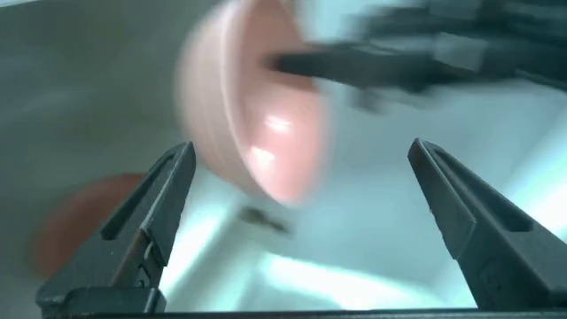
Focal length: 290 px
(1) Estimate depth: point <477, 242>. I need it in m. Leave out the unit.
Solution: 0.082
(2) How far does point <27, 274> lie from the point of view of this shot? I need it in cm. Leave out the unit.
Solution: 31.8
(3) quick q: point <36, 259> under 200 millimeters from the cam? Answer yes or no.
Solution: No.
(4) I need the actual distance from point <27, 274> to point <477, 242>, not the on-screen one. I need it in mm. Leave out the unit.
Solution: 426
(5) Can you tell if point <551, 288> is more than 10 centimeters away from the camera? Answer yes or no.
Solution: No.
